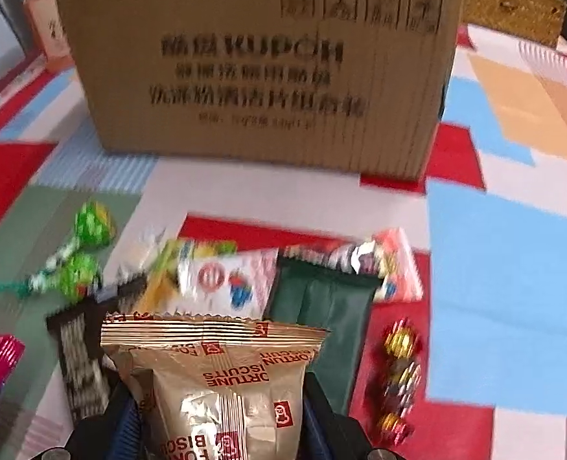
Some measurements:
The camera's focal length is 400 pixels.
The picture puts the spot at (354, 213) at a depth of 0.249 m.
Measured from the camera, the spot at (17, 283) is 0.211 m away.
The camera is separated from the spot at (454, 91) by 0.362 m.
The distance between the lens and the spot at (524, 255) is 0.231 m.
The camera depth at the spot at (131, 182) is 0.268 m.
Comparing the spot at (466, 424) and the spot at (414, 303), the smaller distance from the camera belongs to the spot at (466, 424).
